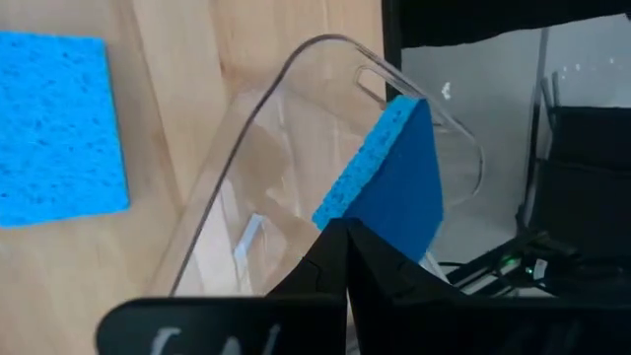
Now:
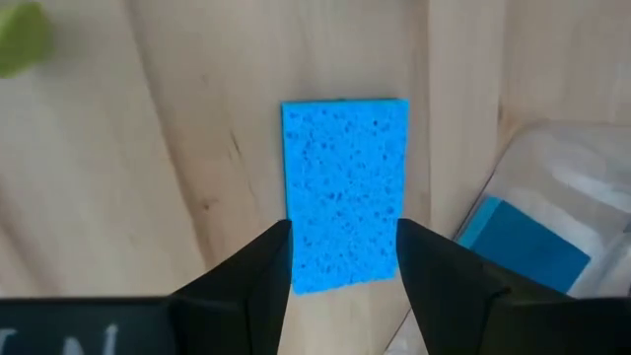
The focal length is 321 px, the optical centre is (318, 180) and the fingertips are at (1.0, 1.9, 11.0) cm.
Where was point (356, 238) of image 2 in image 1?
[69, 168]
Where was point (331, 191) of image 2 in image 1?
[27, 118]
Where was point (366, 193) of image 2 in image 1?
[71, 123]
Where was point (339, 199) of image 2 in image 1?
[39, 127]
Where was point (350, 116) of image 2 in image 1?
[32, 46]
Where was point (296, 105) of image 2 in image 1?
out of view
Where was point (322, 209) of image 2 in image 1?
[19, 136]
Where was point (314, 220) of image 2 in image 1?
[9, 147]
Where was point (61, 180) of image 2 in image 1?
out of view
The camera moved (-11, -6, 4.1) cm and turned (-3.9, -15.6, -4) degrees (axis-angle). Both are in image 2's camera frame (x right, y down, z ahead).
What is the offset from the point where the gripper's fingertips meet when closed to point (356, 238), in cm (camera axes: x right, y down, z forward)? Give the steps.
Same point in image 1: (69, 168)
Lens distortion: small
Corrected for the turn = (69, 168) rotated by (3.9, 15.6, 4) degrees = (188, 137)
Disparity in x = 188 - 356 = -168 px
Pixels from centre = 188 - 318 = -130 px
Depth = (focal length * move right - pixels from centre * move ahead) / disparity = (321 * (-11) - (-130) * 4.1) / (-168) = (-3531 - (-533)) / (-168) = -2998 / (-168) = 17.8 cm
Right of the camera = (x - centre x) * depth / focal length = (356 - 318) * 17.8 / 321 = 2.1 cm
Down from the camera = (y - centre y) * depth / focal length = (238 - 180) * 17.8 / 321 = 3.2 cm
From the fingertips = (right, down, depth) - fingertips = (2.1, 3.2, 17.8) - (1.0, 1.9, 11.0) = (1.1, 1.3, 6.8) cm
Between the fingers? no
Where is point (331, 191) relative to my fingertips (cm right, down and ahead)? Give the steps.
Same point in image 1: (27, 118)
Lens distortion: small
Corrected for the turn = (27, 118) rotated by (3.9, 15.6, 4) degrees = (159, 93)
Disparity in x = 159 - 331 = -172 px
Pixels from centre = 159 - 318 = -159 px
Depth = (focal length * move right - pixels from centre * move ahead) / disparity = (321 * (-11) - (-159) * 4.1) / (-172) = (-3531 - (-651.9)) / (-172) = -2879.1 / (-172) = 16.7 cm
Right of the camera = (x - centre x) * depth / focal length = (331 - 318) * 16.7 / 321 = 0.7 cm
Down from the camera = (y - centre y) * depth / focal length = (191 - 180) * 16.7 / 321 = 0.6 cm
From the fingertips = (right, down, depth) - fingertips = (0.7, 0.6, 16.7) - (1.0, 1.9, 11.0) = (-0.3, -1.3, 5.7) cm
Between the fingers? no
